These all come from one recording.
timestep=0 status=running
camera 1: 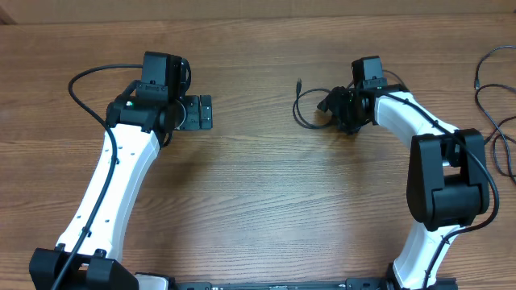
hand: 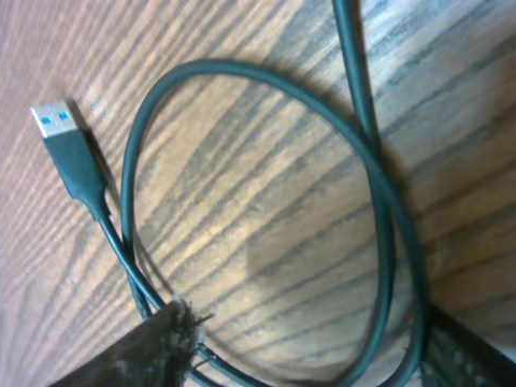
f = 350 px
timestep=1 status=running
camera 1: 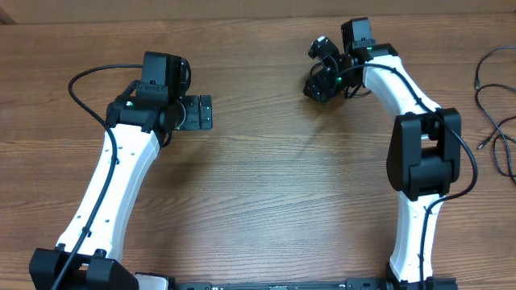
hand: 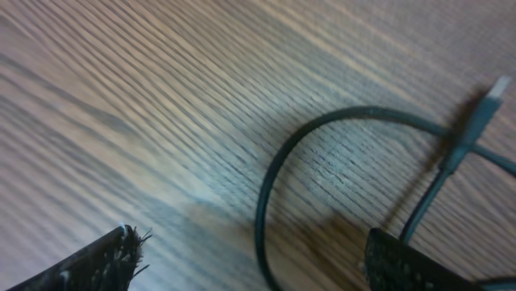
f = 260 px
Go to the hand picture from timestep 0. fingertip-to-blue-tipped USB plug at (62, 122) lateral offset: 10.1 centimeters to the left
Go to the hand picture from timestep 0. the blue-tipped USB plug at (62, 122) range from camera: 14.0 centimeters
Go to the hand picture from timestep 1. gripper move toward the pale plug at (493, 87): 12.1 centimeters to the right, 4.2 centimeters up, 6.1 centimeters forward
